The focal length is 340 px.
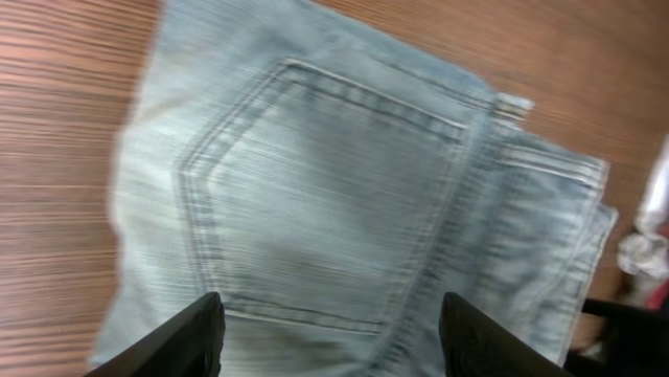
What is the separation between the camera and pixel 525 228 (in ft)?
0.966

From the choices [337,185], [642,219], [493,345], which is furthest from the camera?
[642,219]

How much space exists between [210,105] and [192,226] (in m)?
0.068

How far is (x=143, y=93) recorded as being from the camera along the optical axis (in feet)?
0.548

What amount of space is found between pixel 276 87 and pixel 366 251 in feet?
0.417

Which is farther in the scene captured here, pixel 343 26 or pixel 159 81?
pixel 343 26

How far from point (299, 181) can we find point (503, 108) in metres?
0.179

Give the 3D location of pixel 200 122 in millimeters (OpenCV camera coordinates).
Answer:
(-72, -36, 181)

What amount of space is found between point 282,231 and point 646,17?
406 mm

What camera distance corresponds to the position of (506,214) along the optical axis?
28.8 cm

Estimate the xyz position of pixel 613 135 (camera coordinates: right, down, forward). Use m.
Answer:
(0.294, -0.057, 0.354)

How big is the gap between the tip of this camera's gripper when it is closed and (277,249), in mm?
126

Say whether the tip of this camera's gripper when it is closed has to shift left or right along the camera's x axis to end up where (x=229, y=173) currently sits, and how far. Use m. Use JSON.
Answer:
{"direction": "left", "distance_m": 0.059}

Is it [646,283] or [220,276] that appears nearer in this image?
[220,276]

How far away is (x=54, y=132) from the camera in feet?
0.511

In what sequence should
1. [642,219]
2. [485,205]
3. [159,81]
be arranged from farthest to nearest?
[642,219] → [485,205] → [159,81]

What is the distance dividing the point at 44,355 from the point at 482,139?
1.014 ft

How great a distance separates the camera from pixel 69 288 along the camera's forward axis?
17.4 centimetres

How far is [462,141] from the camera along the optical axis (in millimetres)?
257

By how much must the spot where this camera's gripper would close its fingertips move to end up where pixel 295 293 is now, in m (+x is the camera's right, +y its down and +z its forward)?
(-0.026, 0.036, 0.132)

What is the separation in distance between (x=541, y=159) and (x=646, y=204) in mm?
241

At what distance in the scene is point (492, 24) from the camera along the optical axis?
25.0 cm

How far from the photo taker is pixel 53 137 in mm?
156

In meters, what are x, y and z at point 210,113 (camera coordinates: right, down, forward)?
(-0.067, -0.041, 0.182)

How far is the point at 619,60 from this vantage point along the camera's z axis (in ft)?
1.074

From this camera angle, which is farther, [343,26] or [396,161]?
[396,161]

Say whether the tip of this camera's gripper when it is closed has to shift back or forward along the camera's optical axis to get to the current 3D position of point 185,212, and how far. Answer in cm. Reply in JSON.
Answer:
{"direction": "forward", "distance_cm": 9.3}
